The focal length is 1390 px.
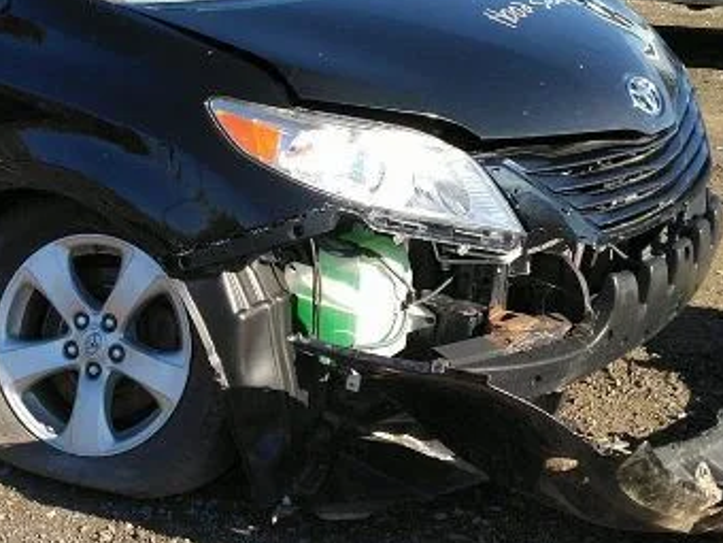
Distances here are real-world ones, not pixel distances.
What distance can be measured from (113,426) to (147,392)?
0.48 feet

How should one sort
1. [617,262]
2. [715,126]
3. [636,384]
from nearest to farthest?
1. [617,262]
2. [636,384]
3. [715,126]

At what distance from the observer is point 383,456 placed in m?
3.31

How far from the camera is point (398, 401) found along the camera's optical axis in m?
2.94

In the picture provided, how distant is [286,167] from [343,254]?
0.81 feet

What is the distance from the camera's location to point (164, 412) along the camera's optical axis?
3.17 m

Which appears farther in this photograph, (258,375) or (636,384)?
(636,384)

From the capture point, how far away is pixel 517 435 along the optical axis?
2883 millimetres

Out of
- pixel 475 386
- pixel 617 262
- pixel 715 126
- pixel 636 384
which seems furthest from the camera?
pixel 715 126

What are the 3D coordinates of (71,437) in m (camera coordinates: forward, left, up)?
(3.30, 0.69, -0.40)

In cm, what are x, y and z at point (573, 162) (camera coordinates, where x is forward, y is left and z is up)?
(322, -47, 25)

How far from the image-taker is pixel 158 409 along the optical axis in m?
3.22

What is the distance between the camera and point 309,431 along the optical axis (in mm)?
3039

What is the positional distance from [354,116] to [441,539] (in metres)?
1.01

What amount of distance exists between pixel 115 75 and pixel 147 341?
24.2 inches

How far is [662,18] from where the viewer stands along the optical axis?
11.5m

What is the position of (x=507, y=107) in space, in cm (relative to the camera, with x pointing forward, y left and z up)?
(313, -32, 36)

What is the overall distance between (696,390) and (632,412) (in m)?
0.26

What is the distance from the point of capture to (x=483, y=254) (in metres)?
3.00

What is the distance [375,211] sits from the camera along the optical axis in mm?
2906

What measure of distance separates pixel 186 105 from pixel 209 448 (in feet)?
2.53

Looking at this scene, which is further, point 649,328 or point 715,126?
point 715,126

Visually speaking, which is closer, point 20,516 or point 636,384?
point 20,516
